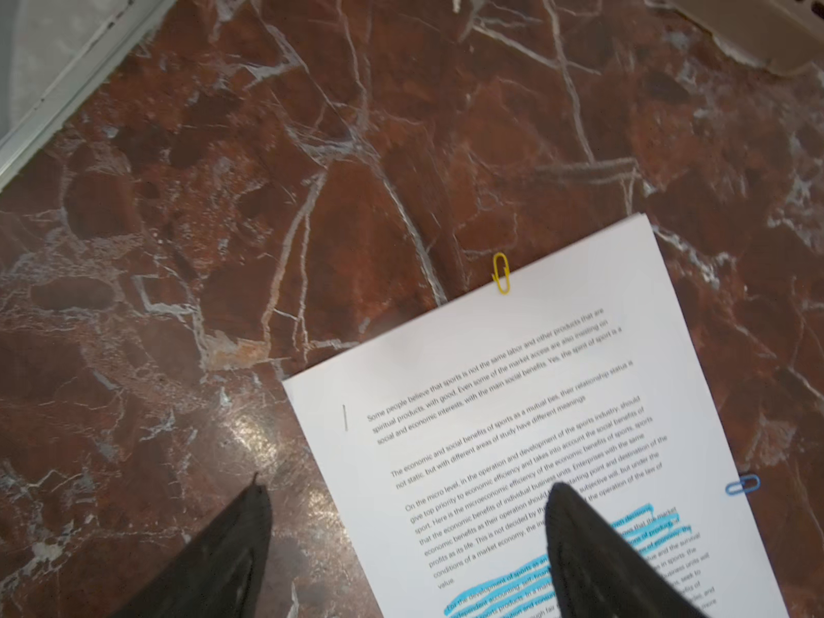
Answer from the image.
(1) I want to add a text label beside the yellow paperclip near <497, 254> on its side facing the gripper. Should it go to the left or right of the yellow paperclip near <497, 254>?
Solution: left
(2) If the hand sits mid-frame, which side of it, left or right, has more room to spare because of the blue paperclip near <738, 487>?
Solution: left
(3) Which way should the wrist shift in the image, right or left, to go from hovering above the blue paperclip near <738, 487> to hovering above the yellow paperclip near <497, 254>?
Solution: left
(4) After mirroring the image top-to-bottom, which would appear higher, the yellow paperclip near <497, 254> or the blue paperclip near <738, 487>?
Solution: the blue paperclip
(5) If objects were handed over in order from the top of the image to the bottom, which of the blue paperclip near <738, 487> or the yellow paperclip near <497, 254> would be handed over last?
Solution: the blue paperclip
